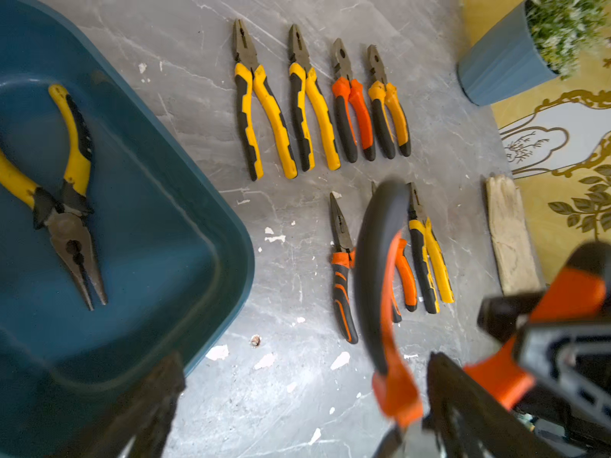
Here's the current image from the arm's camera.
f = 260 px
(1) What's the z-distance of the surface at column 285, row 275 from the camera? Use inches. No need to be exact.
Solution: Roughly 11in.
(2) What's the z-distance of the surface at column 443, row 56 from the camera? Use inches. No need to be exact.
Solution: Roughly 20in.
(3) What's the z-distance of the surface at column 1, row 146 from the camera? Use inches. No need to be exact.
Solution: Roughly 7in.
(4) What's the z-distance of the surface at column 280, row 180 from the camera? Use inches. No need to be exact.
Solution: Roughly 11in.
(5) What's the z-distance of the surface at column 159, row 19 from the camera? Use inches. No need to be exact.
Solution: Roughly 10in.
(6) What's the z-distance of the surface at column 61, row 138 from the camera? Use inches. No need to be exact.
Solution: Roughly 8in.
